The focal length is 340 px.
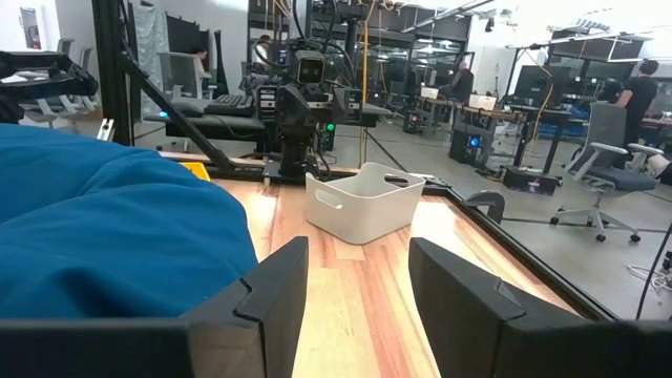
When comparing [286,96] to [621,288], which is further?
[621,288]

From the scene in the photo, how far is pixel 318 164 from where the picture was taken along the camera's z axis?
824mm

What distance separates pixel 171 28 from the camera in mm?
4564

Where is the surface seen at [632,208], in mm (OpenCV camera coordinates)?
(3297, 188, 3732)

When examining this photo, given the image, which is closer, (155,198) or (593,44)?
(155,198)

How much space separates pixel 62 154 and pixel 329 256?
13.00 inches

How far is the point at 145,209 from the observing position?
143mm

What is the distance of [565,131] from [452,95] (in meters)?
1.574

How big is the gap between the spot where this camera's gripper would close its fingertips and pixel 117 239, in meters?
0.088

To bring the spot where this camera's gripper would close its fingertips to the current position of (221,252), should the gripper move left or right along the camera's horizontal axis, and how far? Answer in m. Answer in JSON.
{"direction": "left", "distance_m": 0.058}

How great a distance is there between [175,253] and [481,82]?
5.470 m

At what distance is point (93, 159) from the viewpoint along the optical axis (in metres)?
0.221

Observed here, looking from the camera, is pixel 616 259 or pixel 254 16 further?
pixel 254 16

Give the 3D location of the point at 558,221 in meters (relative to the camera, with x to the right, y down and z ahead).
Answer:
(2.115, 0.280, 3.197)

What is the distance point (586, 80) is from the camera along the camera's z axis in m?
3.973

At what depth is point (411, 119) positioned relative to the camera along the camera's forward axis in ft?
17.503

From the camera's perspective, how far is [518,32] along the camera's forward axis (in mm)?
4629

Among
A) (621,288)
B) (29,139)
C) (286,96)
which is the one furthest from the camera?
(621,288)

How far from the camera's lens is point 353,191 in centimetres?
67.6

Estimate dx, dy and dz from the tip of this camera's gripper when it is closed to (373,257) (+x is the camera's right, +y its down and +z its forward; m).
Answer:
(0.046, 0.077, 0.382)

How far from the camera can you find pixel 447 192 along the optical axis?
79.2cm

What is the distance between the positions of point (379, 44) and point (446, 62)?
3.367 feet

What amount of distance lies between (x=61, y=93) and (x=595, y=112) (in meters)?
3.737

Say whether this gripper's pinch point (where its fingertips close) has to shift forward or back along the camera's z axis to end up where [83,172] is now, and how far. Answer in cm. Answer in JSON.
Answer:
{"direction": "forward", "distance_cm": 9.9}

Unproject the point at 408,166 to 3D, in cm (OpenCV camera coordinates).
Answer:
(95.8, -31.6, 434.9)

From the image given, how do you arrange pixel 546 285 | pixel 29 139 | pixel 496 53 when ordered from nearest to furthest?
pixel 29 139 < pixel 546 285 < pixel 496 53

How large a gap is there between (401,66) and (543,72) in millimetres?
1859
